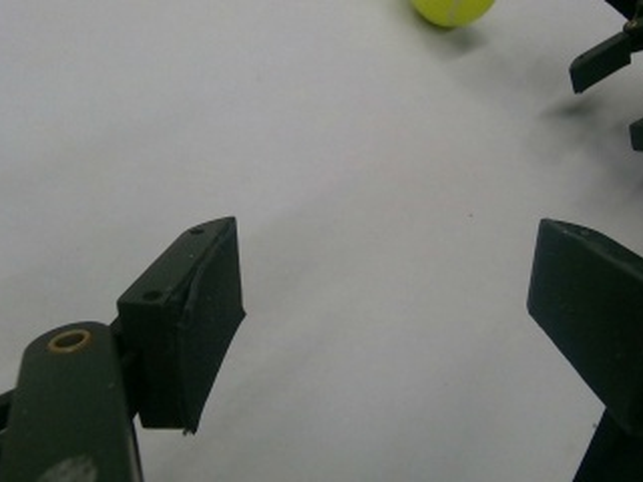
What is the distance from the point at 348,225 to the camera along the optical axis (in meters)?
0.214

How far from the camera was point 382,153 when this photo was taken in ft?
0.799

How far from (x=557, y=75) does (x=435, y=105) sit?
13.9 cm

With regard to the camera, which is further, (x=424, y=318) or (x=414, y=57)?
(x=414, y=57)

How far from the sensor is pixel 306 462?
0.161 meters

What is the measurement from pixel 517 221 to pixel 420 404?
12.8 centimetres

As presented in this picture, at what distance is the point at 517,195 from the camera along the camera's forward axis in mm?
261

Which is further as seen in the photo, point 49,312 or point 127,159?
point 127,159

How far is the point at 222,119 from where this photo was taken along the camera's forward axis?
22.2cm

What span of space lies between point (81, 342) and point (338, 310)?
0.440 feet

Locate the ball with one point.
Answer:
(455, 7)

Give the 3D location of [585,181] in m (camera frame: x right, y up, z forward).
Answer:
(0.181, 0.040, 0.288)

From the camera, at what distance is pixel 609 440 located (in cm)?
19.8

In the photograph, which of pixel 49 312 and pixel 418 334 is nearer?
pixel 49 312

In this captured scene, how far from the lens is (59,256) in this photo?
17.1cm

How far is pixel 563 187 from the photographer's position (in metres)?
0.278

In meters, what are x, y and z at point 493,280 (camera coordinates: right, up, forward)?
(0.091, -0.021, 0.225)
